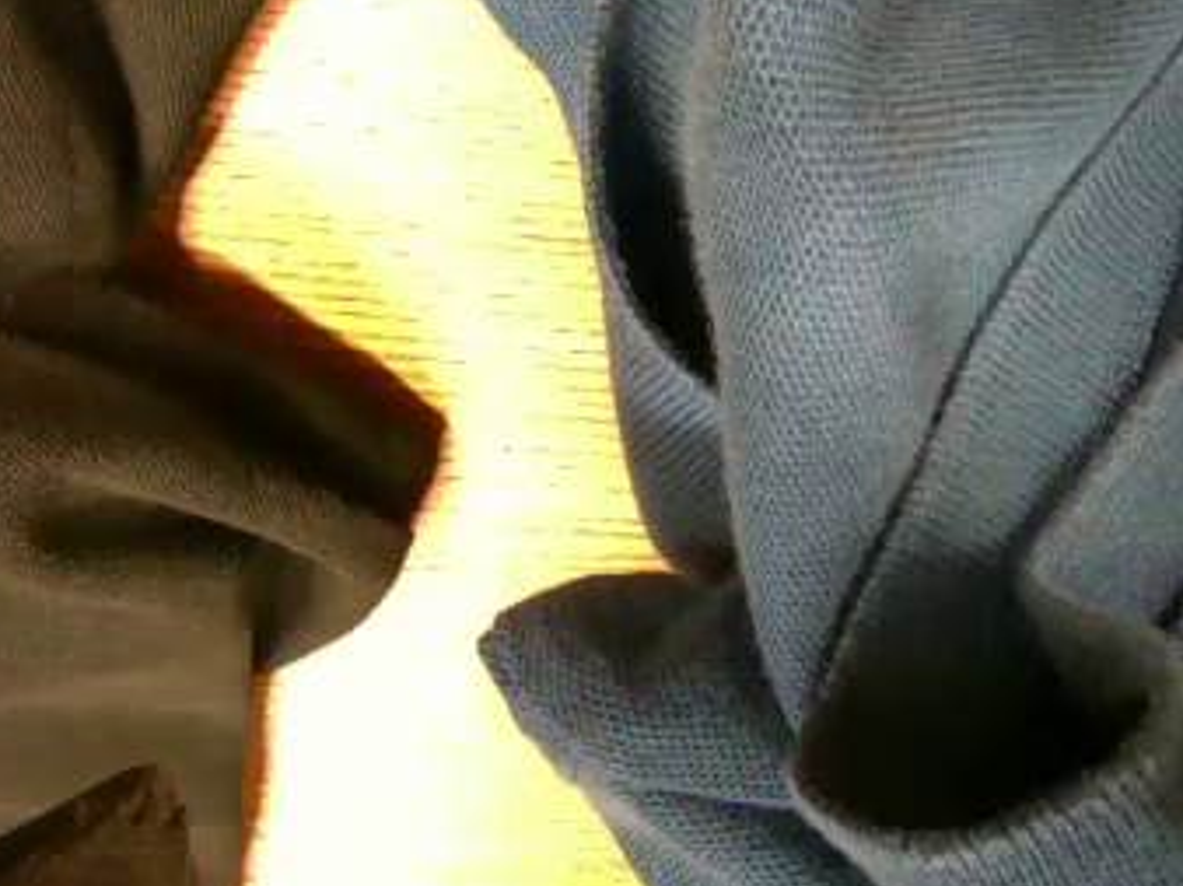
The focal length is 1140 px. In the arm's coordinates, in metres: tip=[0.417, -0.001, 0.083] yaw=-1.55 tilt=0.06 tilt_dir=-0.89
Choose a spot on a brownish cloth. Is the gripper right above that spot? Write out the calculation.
Brownish cloth: at (1, 506)
Spot straight below the gripper: (727, 650)
Error right in the image ≈ -0.089 m
Error up in the image ≈ 0.004 m
Image right, in the arm's axes = (cos(yaw), sin(yaw)) = (cos(-1.55), sin(-1.55)) = (0.021, -1.000)
Image up, in the arm's axes = (-sin(yaw), cos(yaw)) = (1.000, 0.021)
Move = error right × image right + error up × image up = -0.089 × (0.021, -1.000) + 0.004 × (1.000, 0.021) = (0.002, 0.089) m
New position = tip + move = (0.417, -0.001) + (0.002, 0.089) = (0.419, 0.088) m
Length of the move = √(0.002² + 0.089²) = 0.089 m
Lined up (within 0.02 m)? 0.089 ≥ 0.02, so no
